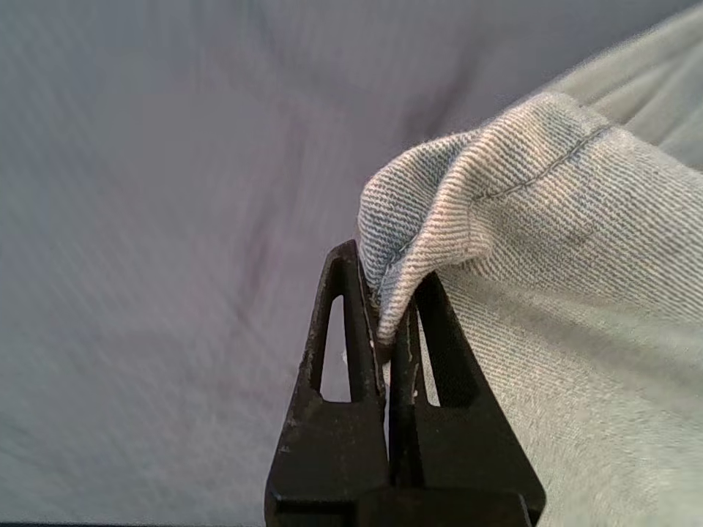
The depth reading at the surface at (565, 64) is 7.9 in.
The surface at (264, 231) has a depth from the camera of 8.2 in.
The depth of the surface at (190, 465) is 8.4 in.
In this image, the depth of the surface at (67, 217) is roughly 8.4 in.
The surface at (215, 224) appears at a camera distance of 8.2 in.
